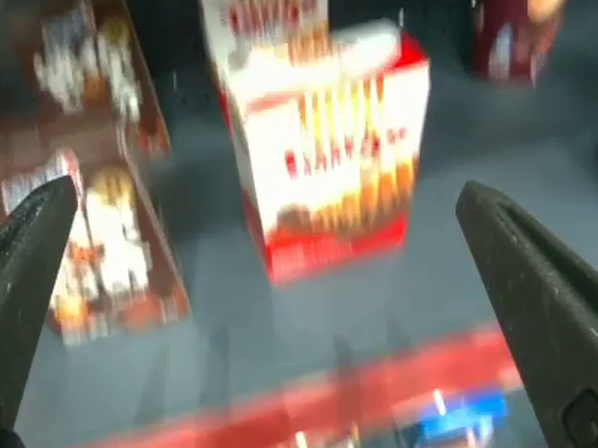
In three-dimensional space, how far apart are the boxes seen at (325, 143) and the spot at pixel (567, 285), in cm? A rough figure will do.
Roughly 18 cm.
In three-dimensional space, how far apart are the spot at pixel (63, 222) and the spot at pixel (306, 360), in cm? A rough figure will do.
Roughly 22 cm.
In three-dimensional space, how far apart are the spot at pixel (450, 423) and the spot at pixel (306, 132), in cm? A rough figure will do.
Roughly 44 cm.
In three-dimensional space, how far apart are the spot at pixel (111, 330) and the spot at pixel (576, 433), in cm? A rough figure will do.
Roughly 29 cm.
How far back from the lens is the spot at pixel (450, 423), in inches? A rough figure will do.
Looks like 22 in.
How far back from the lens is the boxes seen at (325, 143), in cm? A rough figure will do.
Approximately 26 cm.
